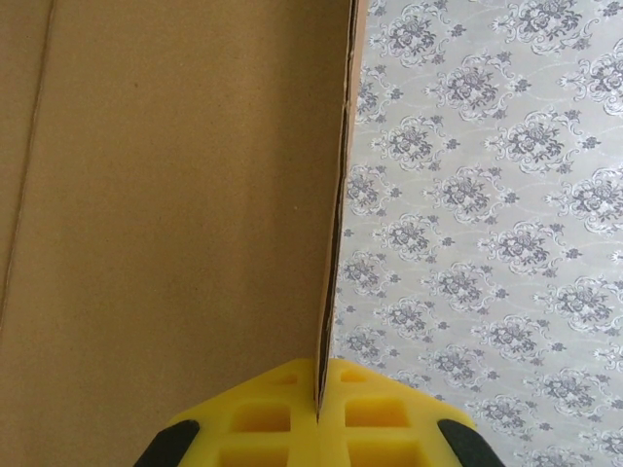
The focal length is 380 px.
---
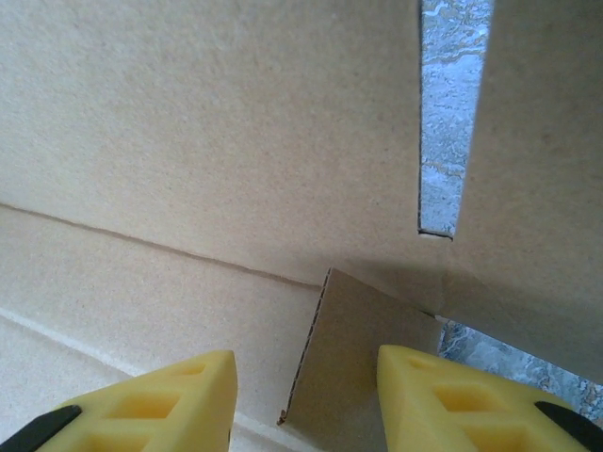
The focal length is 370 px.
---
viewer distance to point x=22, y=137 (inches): 4.7
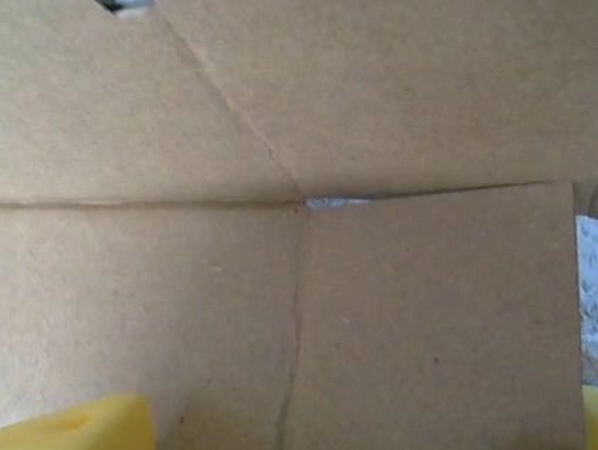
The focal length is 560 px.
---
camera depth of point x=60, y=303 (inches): 4.5
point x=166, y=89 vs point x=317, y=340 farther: point x=317, y=340
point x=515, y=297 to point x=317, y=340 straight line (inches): 1.3
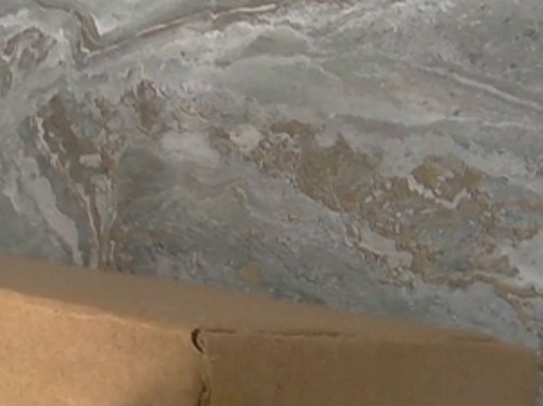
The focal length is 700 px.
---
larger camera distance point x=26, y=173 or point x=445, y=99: point x=26, y=173
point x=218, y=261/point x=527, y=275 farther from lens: point x=218, y=261
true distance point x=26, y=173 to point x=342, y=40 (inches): 7.5
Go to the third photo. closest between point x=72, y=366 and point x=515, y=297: point x=515, y=297
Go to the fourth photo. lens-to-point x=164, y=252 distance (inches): 12.4
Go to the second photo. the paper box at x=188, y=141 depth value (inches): 3.4
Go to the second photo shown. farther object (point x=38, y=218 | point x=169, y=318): point x=38, y=218
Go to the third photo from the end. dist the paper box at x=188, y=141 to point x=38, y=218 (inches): 6.0
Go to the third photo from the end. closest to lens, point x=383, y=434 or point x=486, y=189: point x=486, y=189
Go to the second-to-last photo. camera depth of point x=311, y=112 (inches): 3.0
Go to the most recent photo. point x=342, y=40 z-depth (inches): 12.3
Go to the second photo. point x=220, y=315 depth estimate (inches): 5.3
